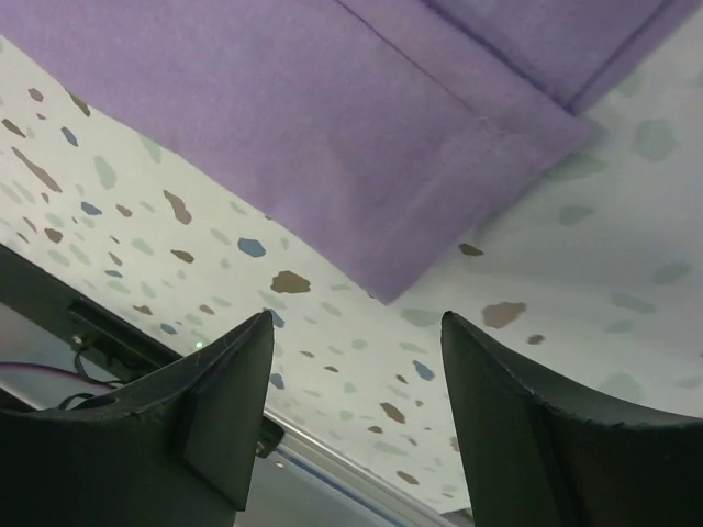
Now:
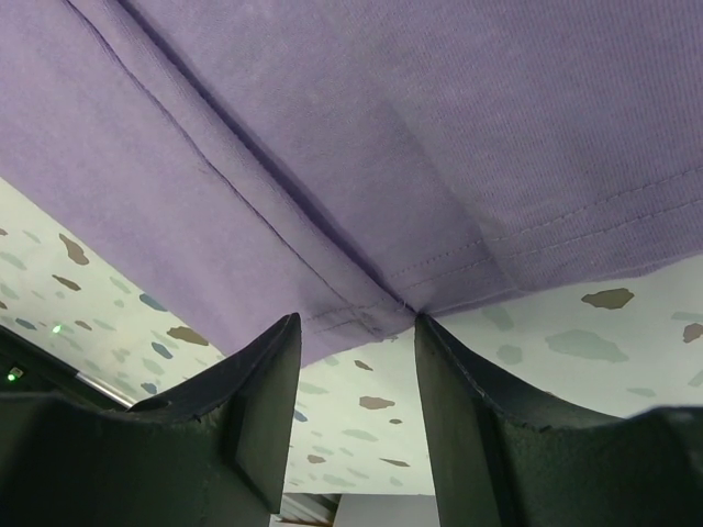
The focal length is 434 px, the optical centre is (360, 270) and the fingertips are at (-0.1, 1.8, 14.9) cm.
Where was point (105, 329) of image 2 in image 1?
[224, 307]
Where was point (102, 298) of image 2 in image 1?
[211, 262]
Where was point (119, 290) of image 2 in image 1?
[221, 244]
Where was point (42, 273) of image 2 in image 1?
[164, 253]
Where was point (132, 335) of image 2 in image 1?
[244, 305]
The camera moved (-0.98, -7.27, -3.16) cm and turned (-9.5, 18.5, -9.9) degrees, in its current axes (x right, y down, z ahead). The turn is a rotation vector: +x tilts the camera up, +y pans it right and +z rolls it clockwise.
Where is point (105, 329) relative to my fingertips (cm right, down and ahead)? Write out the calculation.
Same point in image 1: (224, 307)
Lens distortion: small
With the camera's turn undone = (224, 307) rotated by (9.5, -18.5, 9.9) degrees = (46, 193)
Disparity in y = 193 - 329 = -136 px
Pixels from centre = 193 - 270 = -77 px
Depth = (focal length * move down - pixels from centre * move ahead) / disparity = (434 * (-7.27) - (-77) * (-3.16)) / (-136) = (-3155.18 - 243.32) / (-136) = -3398.5 / (-136) = 25.0 cm
Right of the camera ~ -14.8 cm
Down from the camera ~ 3.5 cm
Offset = (right, down, depth) - fingertips = (-14.8, 3.5, 25.0) - (-0.1, 1.8, 14.9) = (-14.7, 1.7, 10.1) cm
Between the fingers? no
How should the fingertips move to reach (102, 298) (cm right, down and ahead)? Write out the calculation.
Same point in image 1: (211, 262)
Lens distortion: small
With the camera's turn undone = (211, 262) rotated by (9.5, -18.5, 9.9) degrees = (33, 135)
Disparity in y = 135 - 298 = -163 px
Pixels from centre = 135 - 270 = -135 px
Depth = (focal length * move down - pixels from centre * move ahead) / disparity = (434 * (-7.27) - (-135) * (-3.16)) / (-163) = (-3155.18 - 426.6) / (-163) = -3581.78 / (-163) = 22.0 cm
Right of the camera = (x - centre x) * depth / focal length = (102 - 360) * 22.0 / 434 = -13.1 cm
Down from the camera = (y - centre y) * depth / focal length = (298 - 270) * 22.0 / 434 = 1.4 cm
Offset = (right, down, depth) - fingertips = (-13.1, 1.4, 22.0) - (-0.1, 1.8, 14.9) = (-13.0, -0.4, 7.1) cm
Between the fingers? no
